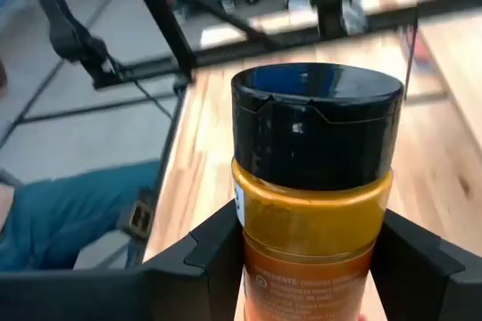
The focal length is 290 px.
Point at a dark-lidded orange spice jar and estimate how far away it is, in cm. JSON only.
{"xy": [316, 111], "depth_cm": 5.8}
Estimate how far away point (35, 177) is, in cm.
177.5
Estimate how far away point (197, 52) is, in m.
0.755
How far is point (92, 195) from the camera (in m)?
0.718
